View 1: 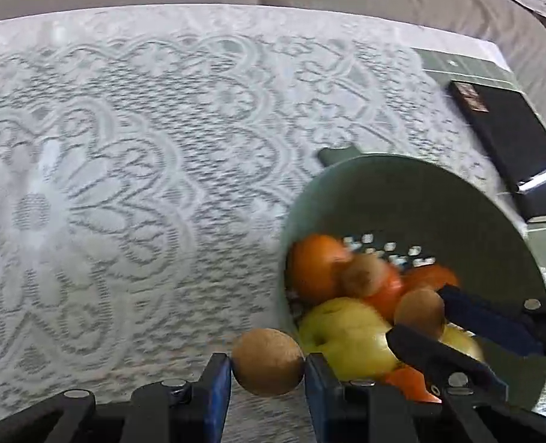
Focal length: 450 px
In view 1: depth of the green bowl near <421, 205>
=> roughly 12.8 in
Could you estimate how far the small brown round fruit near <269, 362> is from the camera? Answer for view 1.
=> roughly 5.8 in
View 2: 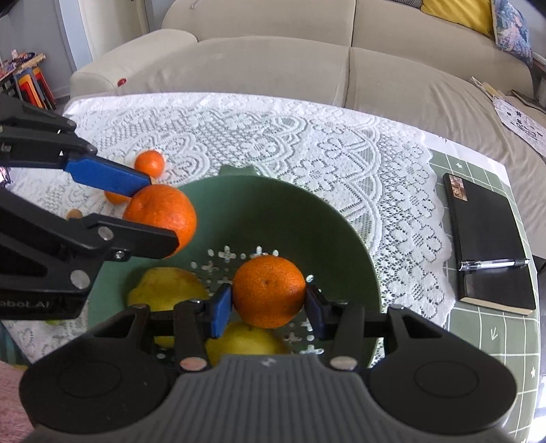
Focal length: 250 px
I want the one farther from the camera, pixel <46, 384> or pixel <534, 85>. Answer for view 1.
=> pixel <534, 85>
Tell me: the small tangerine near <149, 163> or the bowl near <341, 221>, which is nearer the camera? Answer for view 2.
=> the bowl
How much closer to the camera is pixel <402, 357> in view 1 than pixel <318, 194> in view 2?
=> 5.2 in
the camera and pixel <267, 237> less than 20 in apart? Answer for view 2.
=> yes
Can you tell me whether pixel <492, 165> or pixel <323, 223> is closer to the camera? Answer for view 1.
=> pixel <323, 223>
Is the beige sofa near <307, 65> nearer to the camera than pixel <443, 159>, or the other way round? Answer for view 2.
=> pixel <443, 159>
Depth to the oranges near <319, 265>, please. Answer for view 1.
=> roughly 10.8 in
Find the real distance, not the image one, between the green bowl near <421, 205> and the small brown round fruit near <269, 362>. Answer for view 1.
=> roughly 8.6 in
